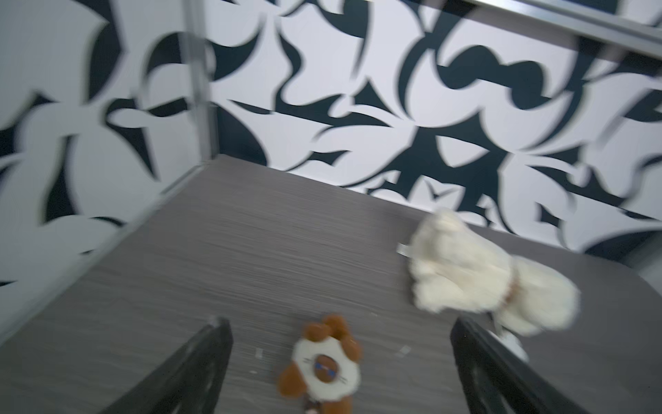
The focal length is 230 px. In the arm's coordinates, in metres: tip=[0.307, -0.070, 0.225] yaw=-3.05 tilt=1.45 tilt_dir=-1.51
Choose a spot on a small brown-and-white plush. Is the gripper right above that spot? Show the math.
Small brown-and-white plush: at (323, 365)
Where the gripper would land: below the image
Offset right in the image ≈ 0.027 m
Offset up in the image ≈ 0.058 m
Image right, in the arm's axes = (cos(yaw), sin(yaw)) = (cos(-3.05), sin(-3.05)) = (-0.996, -0.091)
Image up, in the arm's axes = (-sin(yaw), cos(yaw)) = (0.091, -0.996)
Move = offset right * image right + offset up * image up = 0.027 * (-0.996, -0.091) + 0.058 * (0.091, -0.996) = (-0.022, -0.060) m
New position = tip + move = (0.307, -0.070) + (-0.022, -0.060) = (0.285, -0.130) m
Length of the move = sqrt((-0.022)^2 + (-0.060)^2) = 0.064 m
Lined up (within 0.02 m)? 0.064 >= 0.02, so no
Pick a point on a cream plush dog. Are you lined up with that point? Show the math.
Cream plush dog: at (465, 272)
Where the gripper would land: below the image
Offset right in the image ≈ 0.229 m
Offset up in the image ≈ 0.177 m
Image right, in the arm's axes = (cos(yaw), sin(yaw)) = (cos(-3.05), sin(-3.05)) = (-0.996, -0.091)
Image up, in the arm's axes = (-sin(yaw), cos(yaw)) = (0.091, -0.996)
Move = offset right * image right + offset up * image up = 0.229 * (-0.996, -0.091) + 0.177 * (0.091, -0.996) = (-0.212, -0.197) m
New position = tip + move = (0.307, -0.070) + (-0.212, -0.197) = (0.095, -0.267) m
Length of the move = sqrt((-0.212)^2 + (-0.197)^2) = 0.289 m
Lined up (within 0.02 m)? 0.289 >= 0.02, so no
